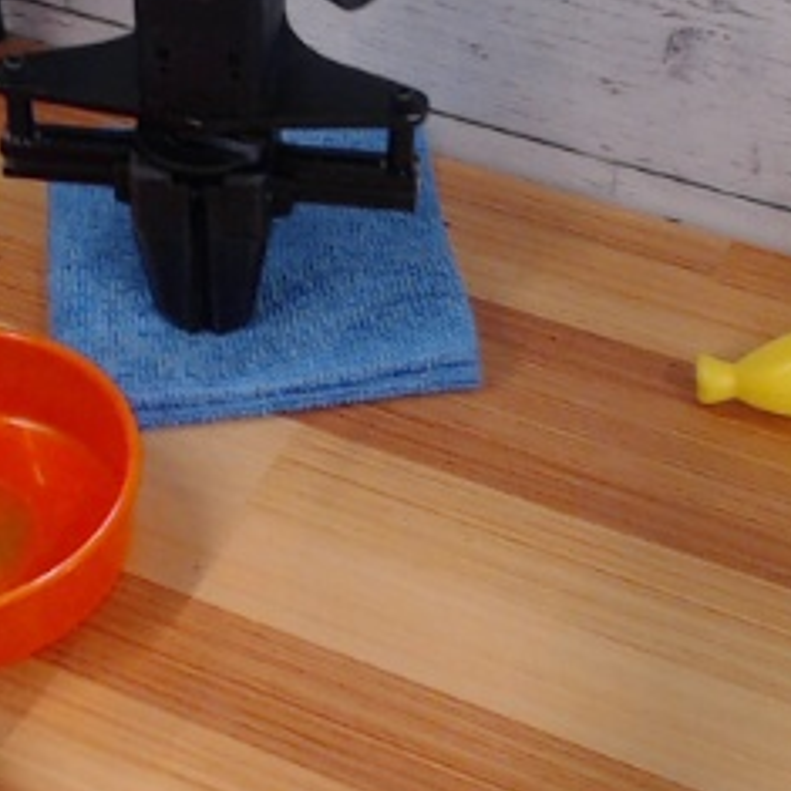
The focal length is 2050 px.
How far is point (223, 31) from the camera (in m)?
0.457
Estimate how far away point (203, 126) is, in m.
0.473
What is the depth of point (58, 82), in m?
0.481
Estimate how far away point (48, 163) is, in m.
0.497
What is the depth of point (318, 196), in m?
0.493
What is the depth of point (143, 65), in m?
0.467
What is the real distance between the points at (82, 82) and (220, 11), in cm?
4.4
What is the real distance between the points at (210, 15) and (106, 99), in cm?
3.6
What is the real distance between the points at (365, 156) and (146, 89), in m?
0.056
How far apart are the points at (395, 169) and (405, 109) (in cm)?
1.8
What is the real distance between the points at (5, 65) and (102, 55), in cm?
2.3
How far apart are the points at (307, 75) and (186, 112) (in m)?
0.032
